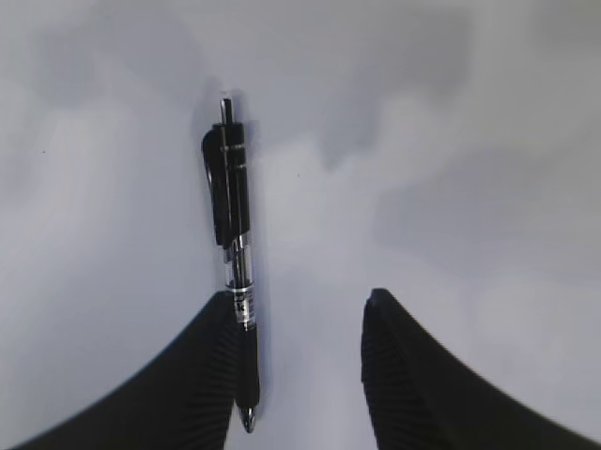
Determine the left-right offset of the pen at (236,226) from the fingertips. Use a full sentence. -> The left/right displacement of the pen at (236,226) relative to the tool tip is 0.9 inches left.
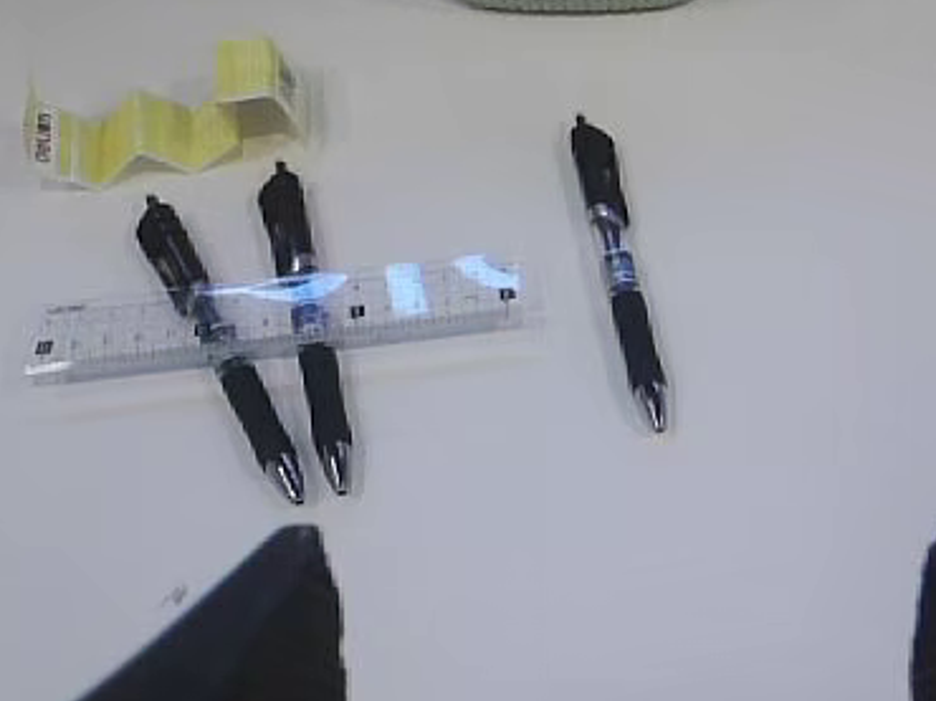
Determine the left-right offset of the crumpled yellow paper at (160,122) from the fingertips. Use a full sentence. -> The left/right displacement of the crumpled yellow paper at (160,122) relative to the tool tip is 6.6 inches left.
